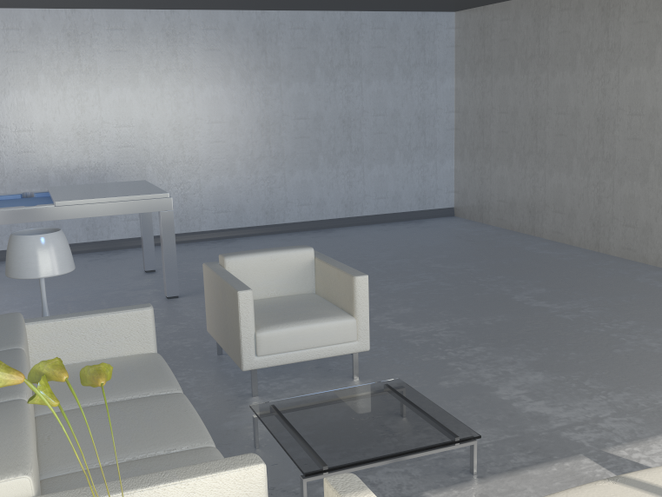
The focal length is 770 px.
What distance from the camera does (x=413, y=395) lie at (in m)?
3.58

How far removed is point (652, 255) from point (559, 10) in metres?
2.60

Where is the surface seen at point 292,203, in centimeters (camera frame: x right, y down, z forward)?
(-45, -52, 901)

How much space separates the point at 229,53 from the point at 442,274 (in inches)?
140

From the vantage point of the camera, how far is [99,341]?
12.0 ft

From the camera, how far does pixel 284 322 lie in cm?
413

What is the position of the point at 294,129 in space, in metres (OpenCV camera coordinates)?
(-0.42, -1.37, 8.87)

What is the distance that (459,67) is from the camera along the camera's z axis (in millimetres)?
9426

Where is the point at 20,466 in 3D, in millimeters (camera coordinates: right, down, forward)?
(-809, 567, 1987)

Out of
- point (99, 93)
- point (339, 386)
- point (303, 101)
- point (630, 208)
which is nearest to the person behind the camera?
point (339, 386)

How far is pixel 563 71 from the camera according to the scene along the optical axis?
303 inches

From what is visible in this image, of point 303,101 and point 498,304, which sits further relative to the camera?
point 303,101

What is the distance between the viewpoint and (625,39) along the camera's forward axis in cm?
690

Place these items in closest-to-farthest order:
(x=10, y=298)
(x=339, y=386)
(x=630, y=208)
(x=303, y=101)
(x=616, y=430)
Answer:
(x=616, y=430)
(x=339, y=386)
(x=10, y=298)
(x=630, y=208)
(x=303, y=101)

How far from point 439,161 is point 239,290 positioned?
6.11 meters

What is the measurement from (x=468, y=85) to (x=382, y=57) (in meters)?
1.09

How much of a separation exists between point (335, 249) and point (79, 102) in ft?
10.0

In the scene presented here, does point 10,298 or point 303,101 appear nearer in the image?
point 10,298

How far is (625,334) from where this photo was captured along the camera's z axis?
499cm

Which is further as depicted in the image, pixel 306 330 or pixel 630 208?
pixel 630 208

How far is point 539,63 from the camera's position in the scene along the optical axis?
801cm

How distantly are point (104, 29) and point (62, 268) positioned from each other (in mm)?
4702

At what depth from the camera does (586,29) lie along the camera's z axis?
7329 millimetres
